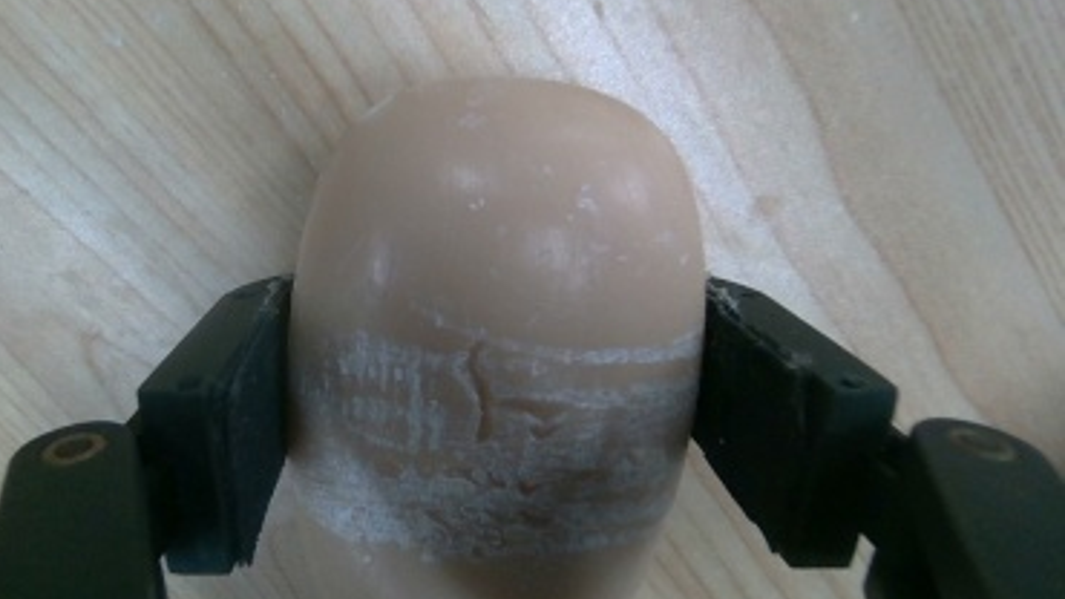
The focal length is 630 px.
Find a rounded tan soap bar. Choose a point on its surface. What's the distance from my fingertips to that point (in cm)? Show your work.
Where the fingertips would meet: pixel (503, 335), depth: about 11.2 cm
Rounded tan soap bar: pixel (499, 318), depth: about 6.7 cm
Ahead = object depth - fingertip depth = 6.7 - 11.2 = -4.5 cm
Right of the fingertips: about -0.4 cm
Down from the fingertips: about -0.4 cm
Distance = sqrt(ahead^2 + right^2 + down^2) = sqrt((-4.5)^2 + (-0.4)^2 + (-0.4)^2) = 4.5 cm
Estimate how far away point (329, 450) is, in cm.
7.5
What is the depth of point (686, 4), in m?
0.088
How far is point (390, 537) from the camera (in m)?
0.076
